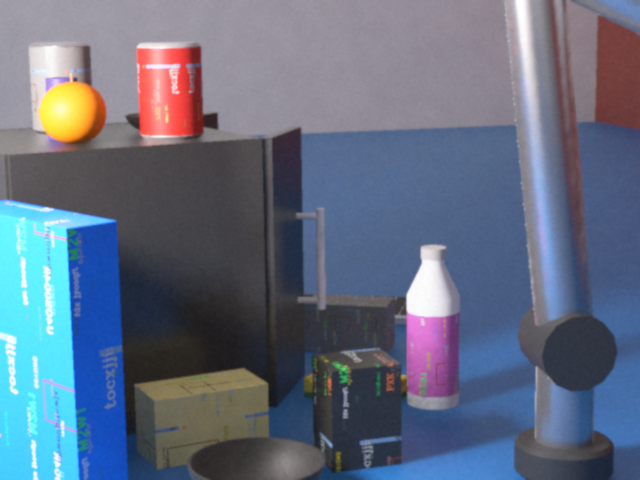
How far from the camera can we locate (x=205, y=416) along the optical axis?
52.51 inches

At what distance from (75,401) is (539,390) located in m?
0.464

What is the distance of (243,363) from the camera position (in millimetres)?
1485

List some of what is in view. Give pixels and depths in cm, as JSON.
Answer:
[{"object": "can", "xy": [170, 90], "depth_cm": 143.2}]

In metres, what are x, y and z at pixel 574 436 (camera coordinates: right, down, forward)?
(0.256, 0.198, 1.263)

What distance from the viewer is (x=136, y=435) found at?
142.8 centimetres

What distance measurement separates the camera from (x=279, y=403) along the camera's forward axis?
152.4 centimetres

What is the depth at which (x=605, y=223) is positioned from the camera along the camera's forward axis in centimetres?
277.2

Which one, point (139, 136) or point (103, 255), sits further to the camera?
point (139, 136)

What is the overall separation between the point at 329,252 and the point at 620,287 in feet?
1.981

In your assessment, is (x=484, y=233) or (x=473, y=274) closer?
(x=473, y=274)

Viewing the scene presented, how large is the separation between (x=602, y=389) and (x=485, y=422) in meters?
0.203

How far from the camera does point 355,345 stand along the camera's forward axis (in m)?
1.746

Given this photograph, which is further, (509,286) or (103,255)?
(509,286)

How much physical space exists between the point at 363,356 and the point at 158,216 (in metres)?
0.281

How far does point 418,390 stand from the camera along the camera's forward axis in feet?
4.947

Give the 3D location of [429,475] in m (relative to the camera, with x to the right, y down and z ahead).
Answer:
(0.113, 0.243, 1.294)

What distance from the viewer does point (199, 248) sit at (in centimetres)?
143.6
